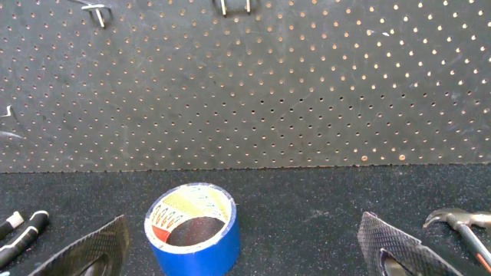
What left-right and up-down translation of the end effector aligns it with the blue tape roll @ [203, 259], leaving depth alone? Report lengths in mm.
Left: 36 millimetres; down: 119 millimetres
In this image, is the pegboard @ [312, 83] less than 400 millimetres from the tips of the fingers? True or false?
True
What's the fingertip-to-target distance if the target is the hammer @ [454, 215]? Report lengths in mm.
273 millimetres
please estimate depth for the blue tape roll @ [203, 259]
Report lengths in mm.
216 millimetres
